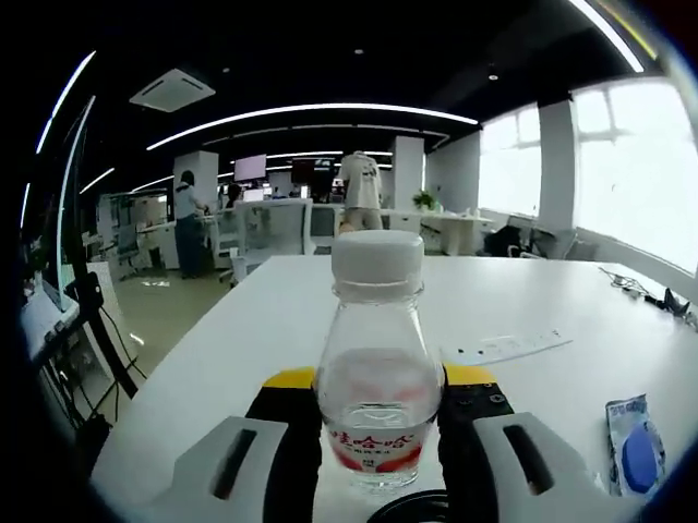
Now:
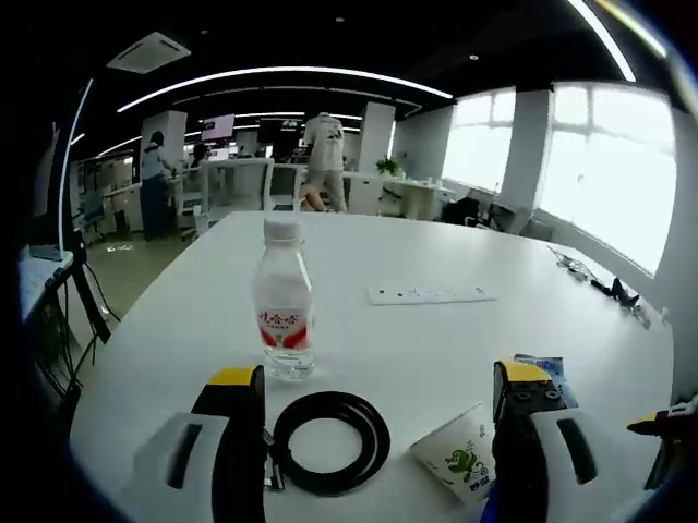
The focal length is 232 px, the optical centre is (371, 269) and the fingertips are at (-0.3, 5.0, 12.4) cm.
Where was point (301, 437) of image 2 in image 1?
out of view
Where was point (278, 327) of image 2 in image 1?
[370, 452]
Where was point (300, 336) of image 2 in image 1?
[408, 458]
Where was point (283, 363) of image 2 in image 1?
[368, 478]
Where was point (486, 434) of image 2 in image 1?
out of view
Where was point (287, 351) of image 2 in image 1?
[380, 474]
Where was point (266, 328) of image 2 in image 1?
[345, 451]
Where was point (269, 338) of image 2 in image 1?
[351, 462]
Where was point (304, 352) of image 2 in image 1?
[408, 472]
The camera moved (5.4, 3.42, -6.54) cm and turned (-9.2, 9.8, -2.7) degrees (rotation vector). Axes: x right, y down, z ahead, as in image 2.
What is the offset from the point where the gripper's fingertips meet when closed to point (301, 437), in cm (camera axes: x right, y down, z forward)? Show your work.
Same point in image 1: out of view, so can't triangulate
Estimated depth: about 16.5 cm
Right of the camera: about -6.5 cm
Down from the camera: about 15.6 cm
From the fingertips = (right, down, depth) - fingertips = (-6.5, 15.6, 16.5) - (-0.3, 5.0, 12.4) = (-6.2, 10.6, 4.1) cm
Between the fingers? no
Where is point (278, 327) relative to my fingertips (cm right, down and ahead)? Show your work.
Same point in image 1: (370, 452)
Lens distortion: too large to triangulate
Estimated depth: about 17.7 cm
Right of the camera: about -7.7 cm
Down from the camera: about 4.8 cm
From the fingertips = (right, down, depth) - fingertips = (-7.7, 4.8, 17.7) - (-0.3, 5.0, 12.4) = (-7.4, -0.2, 5.3) cm
Between the fingers? no
